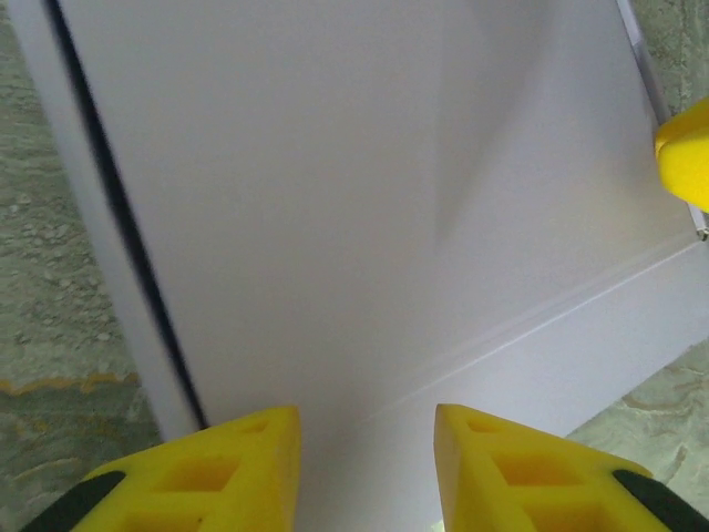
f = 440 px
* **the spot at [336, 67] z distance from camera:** 12.1 centimeters.
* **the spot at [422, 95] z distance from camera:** 12.9 centimeters.
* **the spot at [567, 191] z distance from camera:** 14.2 centimeters.
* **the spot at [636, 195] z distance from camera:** 15.3 centimeters.
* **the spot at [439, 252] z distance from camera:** 12.2 centimeters.
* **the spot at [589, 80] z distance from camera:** 15.6 centimeters.
